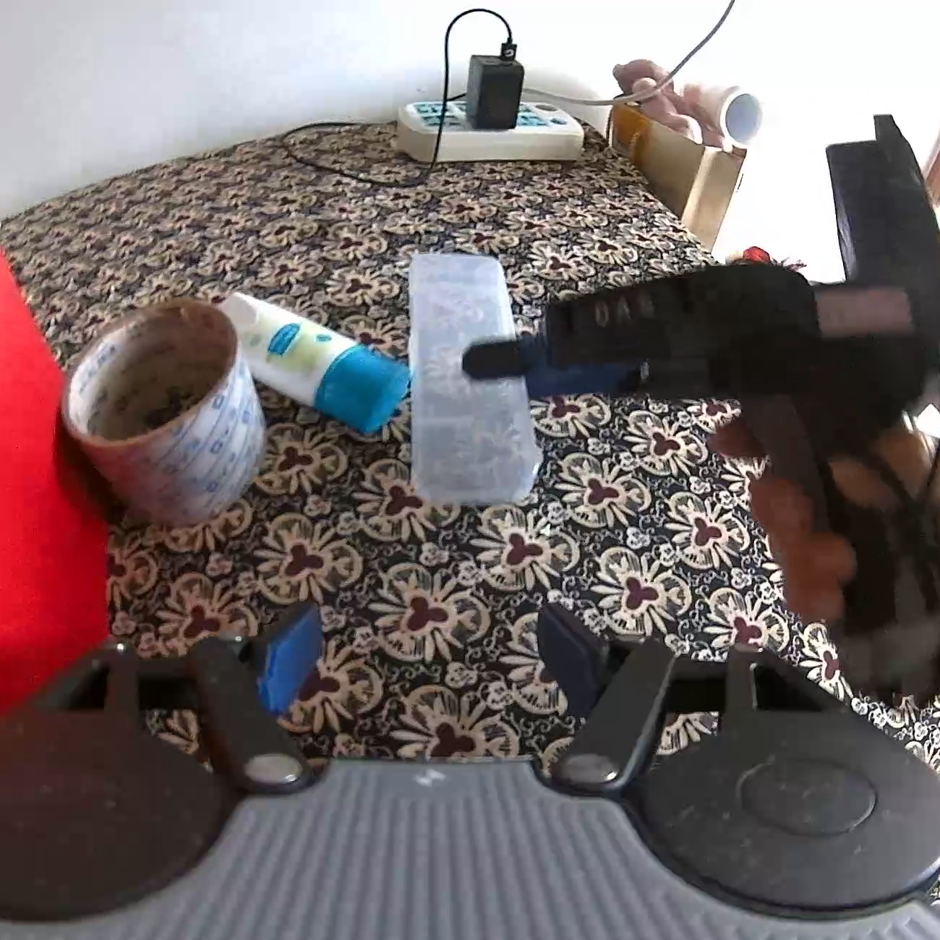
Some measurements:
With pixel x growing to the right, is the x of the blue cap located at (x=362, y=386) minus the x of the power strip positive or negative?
negative
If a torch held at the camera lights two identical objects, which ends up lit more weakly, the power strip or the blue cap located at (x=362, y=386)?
the power strip
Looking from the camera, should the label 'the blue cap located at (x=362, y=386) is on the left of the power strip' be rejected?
no
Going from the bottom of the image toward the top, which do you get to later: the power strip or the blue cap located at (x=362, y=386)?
the power strip
